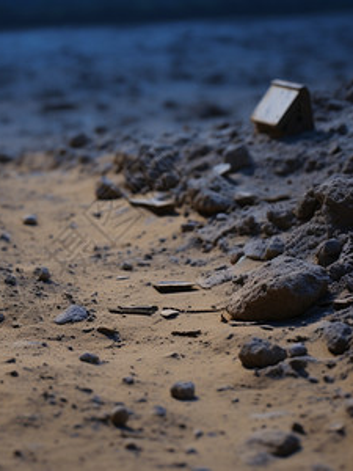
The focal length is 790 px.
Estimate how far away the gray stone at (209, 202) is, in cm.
548.0
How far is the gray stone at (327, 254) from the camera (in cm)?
411.7
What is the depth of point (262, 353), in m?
3.35
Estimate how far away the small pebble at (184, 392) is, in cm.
319.3
